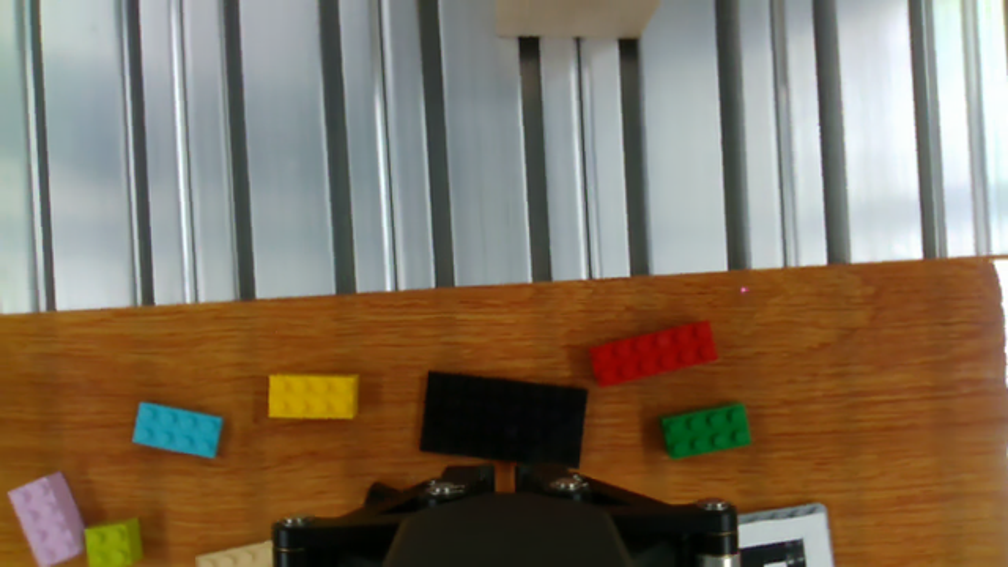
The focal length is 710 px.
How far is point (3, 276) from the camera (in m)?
0.285
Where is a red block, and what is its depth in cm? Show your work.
Pixel: (632, 359)
Endpoints: (595, 368), (713, 340)
Span in the image = sqrt((713 - 595)^2 + (368 - 340)^2) = 121 px
Actual span ≈ 4.8 cm
Depth = focal length * actual span / span in the image = 710 * 4.8 / 121 = 28.2 cm
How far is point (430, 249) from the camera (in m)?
0.288
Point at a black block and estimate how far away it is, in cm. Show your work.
Pixel: (498, 419)
Endpoints: (426, 411), (584, 429)
Span in the image = sqrt((584 - 426)^2 + (429 - 411)^2) = 159 px
Actual span ≈ 6.3 cm
Depth = focal length * actual span / span in the image = 710 * 6.3 / 159 = 28.1 cm
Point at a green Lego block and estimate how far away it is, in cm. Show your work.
Pixel: (704, 432)
Endpoints: (665, 439), (747, 423)
Span in the image = sqrt((747 - 665)^2 + (439 - 423)^2) = 84 px
Actual span ≈ 3.2 cm
Depth = focal length * actual span / span in the image = 710 * 3.2 / 84 = 27.0 cm
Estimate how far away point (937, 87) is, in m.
0.292
